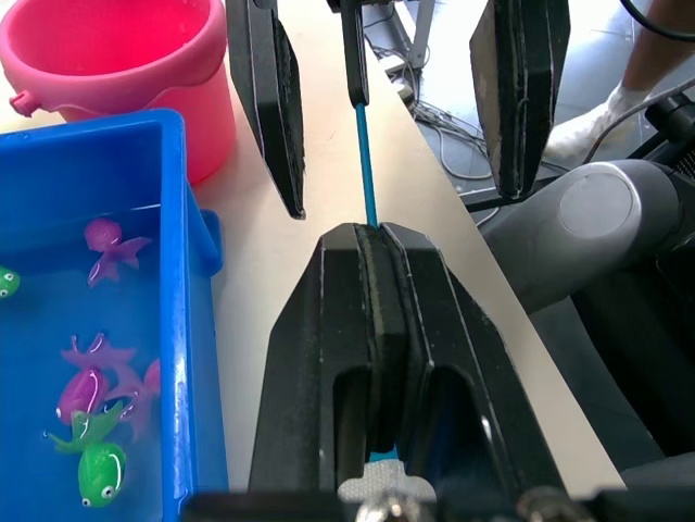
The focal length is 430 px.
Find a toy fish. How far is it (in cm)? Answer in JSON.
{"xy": [102, 233], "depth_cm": 22.6}
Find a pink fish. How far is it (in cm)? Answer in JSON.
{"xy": [85, 390], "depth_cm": 19.4}
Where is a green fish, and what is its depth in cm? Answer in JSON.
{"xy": [102, 461], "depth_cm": 17.1}
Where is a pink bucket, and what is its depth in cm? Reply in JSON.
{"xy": [80, 59], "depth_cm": 26.0}
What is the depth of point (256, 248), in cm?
26.2
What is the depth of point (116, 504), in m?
0.17
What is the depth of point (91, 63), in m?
0.27
